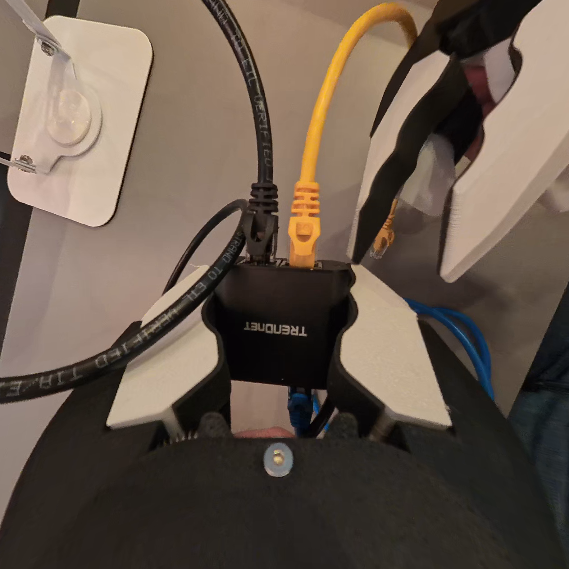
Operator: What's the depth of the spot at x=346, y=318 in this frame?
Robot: Its depth is about 103 millimeters.
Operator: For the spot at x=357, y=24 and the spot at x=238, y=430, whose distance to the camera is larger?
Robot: The spot at x=238, y=430 is further away.
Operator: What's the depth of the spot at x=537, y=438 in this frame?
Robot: About 253 millimeters.
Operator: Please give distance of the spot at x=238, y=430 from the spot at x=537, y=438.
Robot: About 303 millimeters, straight-line.
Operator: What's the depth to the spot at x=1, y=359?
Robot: The camera is 337 millimeters from the spot at x=1, y=359.
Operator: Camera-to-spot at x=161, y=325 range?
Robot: That's 73 millimeters.
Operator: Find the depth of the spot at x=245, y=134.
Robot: 264 millimeters.
